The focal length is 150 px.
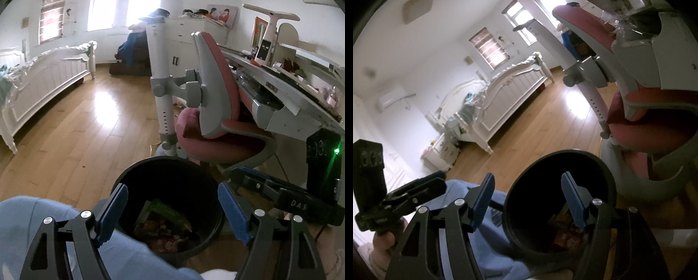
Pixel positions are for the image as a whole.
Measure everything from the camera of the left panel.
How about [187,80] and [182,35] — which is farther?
[182,35]

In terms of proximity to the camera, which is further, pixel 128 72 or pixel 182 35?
pixel 128 72

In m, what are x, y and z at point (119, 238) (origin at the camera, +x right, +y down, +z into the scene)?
(-0.068, 0.126, 0.146)

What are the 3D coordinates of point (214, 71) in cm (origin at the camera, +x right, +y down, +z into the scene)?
(12.3, -20.4, 38.1)

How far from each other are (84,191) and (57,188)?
0.700ft

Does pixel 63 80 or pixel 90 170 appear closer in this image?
pixel 90 170

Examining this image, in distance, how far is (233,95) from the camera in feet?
1.270

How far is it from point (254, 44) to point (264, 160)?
0.947 metres

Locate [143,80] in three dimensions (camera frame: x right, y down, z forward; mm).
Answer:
(-475, -985, 2222)

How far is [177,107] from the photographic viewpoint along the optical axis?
5.268 feet

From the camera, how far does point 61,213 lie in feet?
0.473

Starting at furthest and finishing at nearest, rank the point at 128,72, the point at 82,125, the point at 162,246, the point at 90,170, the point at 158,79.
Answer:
the point at 128,72 > the point at 82,125 > the point at 90,170 > the point at 158,79 > the point at 162,246

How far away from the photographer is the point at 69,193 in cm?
67.3

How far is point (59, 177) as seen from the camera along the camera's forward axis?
2.398ft

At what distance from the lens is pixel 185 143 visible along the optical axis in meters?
0.596

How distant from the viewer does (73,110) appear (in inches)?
52.95

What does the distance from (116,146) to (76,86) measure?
67.89 inches

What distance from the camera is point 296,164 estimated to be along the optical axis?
0.531 m

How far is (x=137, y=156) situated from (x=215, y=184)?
731 millimetres

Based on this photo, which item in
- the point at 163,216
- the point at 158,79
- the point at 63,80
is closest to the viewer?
the point at 163,216

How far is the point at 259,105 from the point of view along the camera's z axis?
0.263 m

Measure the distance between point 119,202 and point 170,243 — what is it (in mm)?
418

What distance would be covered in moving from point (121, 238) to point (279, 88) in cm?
34.3
